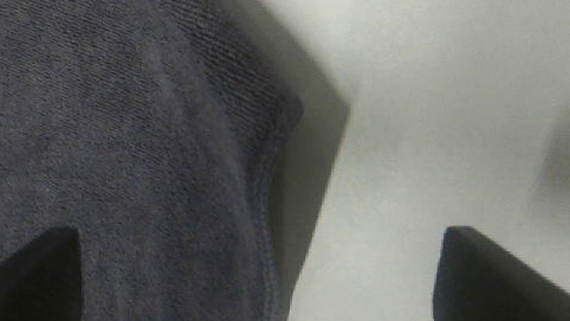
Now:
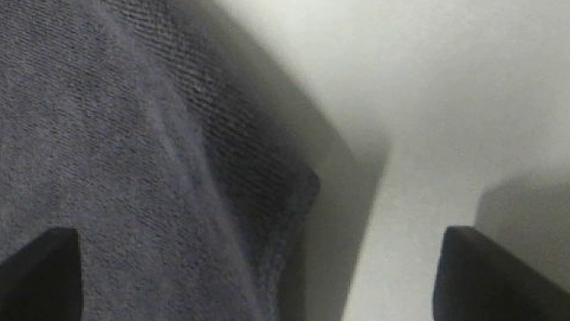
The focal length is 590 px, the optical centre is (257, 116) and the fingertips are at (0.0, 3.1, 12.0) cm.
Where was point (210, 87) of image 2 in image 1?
[211, 23]
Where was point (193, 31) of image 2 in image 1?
out of view
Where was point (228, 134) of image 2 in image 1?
[228, 62]
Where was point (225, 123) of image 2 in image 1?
[225, 53]
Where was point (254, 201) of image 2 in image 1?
[251, 117]
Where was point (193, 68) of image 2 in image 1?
[197, 7]
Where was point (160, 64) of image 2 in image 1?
[164, 5]
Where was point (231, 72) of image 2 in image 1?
[229, 12]
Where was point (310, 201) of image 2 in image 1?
[296, 119]
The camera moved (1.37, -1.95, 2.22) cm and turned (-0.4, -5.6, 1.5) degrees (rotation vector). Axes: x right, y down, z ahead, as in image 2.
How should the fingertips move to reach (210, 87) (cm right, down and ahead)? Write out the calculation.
In image 1: (211, 23)
Lens distortion: small
Corrected for the turn = (211, 23) rotated by (0.4, 5.6, -1.5) degrees = (266, 20)
Shift in y = 20 - 87 = -67 px
Pixels from centre = 20 - 116 = -96 px
Depth = (focal length · move down - pixels from centre · move ahead) / shift = (590 · (-1.95) - (-96) · 2.22) / (-67) = (-1150.5 - (-213.12)) / (-67) = -937.38 / (-67) = 14.0 cm
Right of the camera = (x - centre x) · depth / focal length = (210 - 257) · 14.0 / 590 = -1.1 cm
Down from the camera = (y - centre y) · depth / focal length = (87 - 116) · 14.0 / 590 = -0.7 cm
From the fingertips = (right, down, depth) - fingertips = (-1.1, -0.7, 14.0) - (0.0, 3.1, 12.0) = (-1.1, -3.8, 2.0) cm
Between the fingers? no
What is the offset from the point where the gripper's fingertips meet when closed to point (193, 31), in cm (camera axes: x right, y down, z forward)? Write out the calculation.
In image 1: out of view, so can't triangulate
Depth ≈ 14.6 cm
Right of the camera = (x - centre x) · depth / focal length = (193 - 257) · 14.6 / 590 = -1.6 cm
Down from the camera = (y - centre y) · depth / focal length = (31 - 116) · 14.6 / 590 = -2.1 cm
From the fingertips = (right, down, depth) - fingertips = (-1.6, -2.1, 14.6) - (0.0, 3.1, 12.0) = (-1.6, -5.2, 2.6) cm
Between the fingers? no
